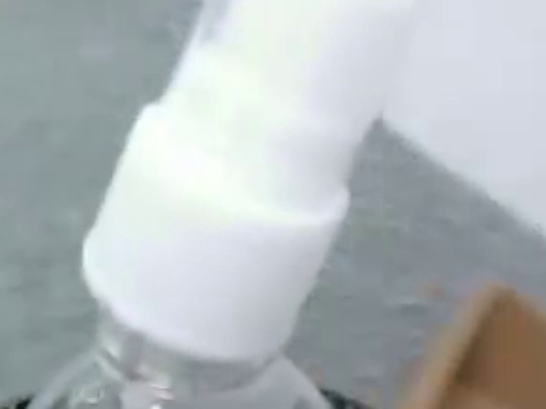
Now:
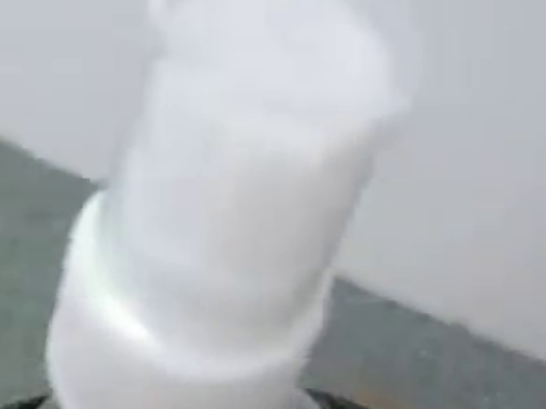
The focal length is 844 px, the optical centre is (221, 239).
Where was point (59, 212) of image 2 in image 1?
hidden
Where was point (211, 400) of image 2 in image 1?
moved
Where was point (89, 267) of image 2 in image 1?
moved
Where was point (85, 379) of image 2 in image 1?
moved
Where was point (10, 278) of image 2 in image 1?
hidden
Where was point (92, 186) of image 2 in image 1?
hidden
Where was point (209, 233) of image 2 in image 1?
moved
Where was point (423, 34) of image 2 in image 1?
out of view
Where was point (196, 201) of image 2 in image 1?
moved
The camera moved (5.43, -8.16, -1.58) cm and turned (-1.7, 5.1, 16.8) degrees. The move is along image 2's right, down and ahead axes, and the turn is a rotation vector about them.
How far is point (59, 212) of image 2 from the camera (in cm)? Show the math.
In image 1: hidden, so can't triangulate
Depth ≈ 50.2 cm
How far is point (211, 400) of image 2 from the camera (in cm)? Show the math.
In image 1: it moved, so can't triangulate
Depth ≈ 7.9 cm
